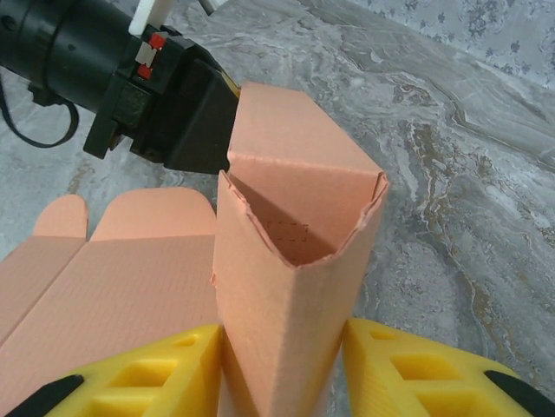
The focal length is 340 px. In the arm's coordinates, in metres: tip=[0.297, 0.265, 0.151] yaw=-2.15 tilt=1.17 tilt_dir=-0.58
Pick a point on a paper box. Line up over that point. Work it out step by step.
Paper box: pixel (286, 287)
Going straight down, the gripper lands at: (282, 337)
Error right in the picture: about 0.000 m
Error up in the picture: about -0.006 m, ignoring height (the point only appears above the landing spot because of the viewpoint)
Picture right, in the arm's axes = (cos(yaw), sin(yaw)) = (cos(-2.15), sin(-2.15)) = (-0.547, -0.837)
Picture up, in the arm's axes = (-sin(yaw), cos(yaw)) = (0.837, -0.547)
Move = error right * picture right + error up * picture up = 0.000 * (-0.547, -0.837) + (-0.006) * (0.837, -0.547) = (-0.005, 0.003) m
New position = tip + move = (0.297, 0.265) + (-0.005, 0.003) = (0.292, 0.268) m
Length of the move = sqrt((-0.005)^2 + 0.003^2) = 0.006 m
Lined up before the move (within 0.02 m)? 0.006 < 0.02, so yes
